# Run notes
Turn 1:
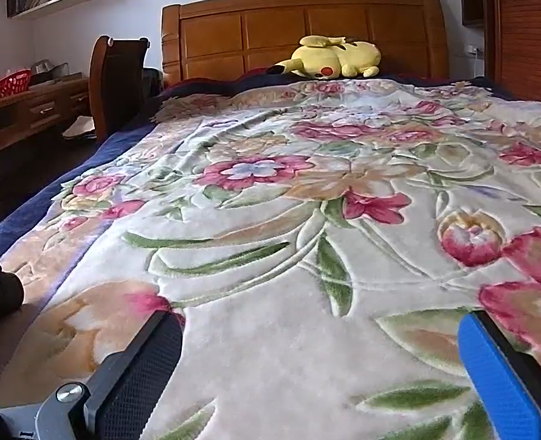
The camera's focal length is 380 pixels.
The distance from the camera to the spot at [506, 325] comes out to 240mm.
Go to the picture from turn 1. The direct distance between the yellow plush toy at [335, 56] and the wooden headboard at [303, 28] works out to 289mm.
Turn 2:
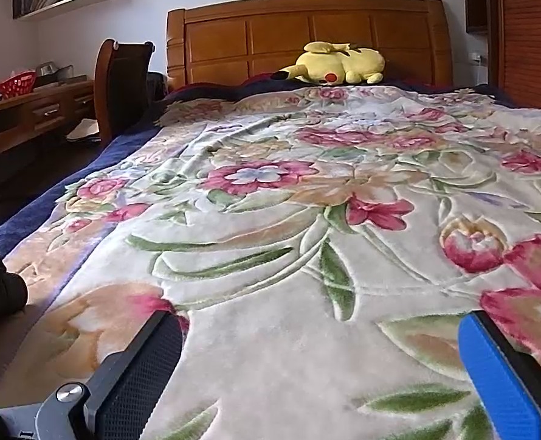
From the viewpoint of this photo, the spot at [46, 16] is 1598mm away.
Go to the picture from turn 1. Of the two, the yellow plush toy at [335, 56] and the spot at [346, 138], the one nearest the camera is the spot at [346, 138].
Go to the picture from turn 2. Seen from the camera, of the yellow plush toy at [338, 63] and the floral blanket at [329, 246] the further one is the yellow plush toy.
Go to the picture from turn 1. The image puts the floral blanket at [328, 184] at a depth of 546mm.
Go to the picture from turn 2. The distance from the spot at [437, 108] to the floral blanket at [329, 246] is 1033mm.
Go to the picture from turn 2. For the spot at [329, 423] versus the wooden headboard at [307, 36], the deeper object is the wooden headboard at [307, 36].
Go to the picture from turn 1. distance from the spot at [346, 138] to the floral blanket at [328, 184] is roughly 314mm
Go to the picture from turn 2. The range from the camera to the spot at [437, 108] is 1186mm.
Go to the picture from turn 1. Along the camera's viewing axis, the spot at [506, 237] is 353mm out.
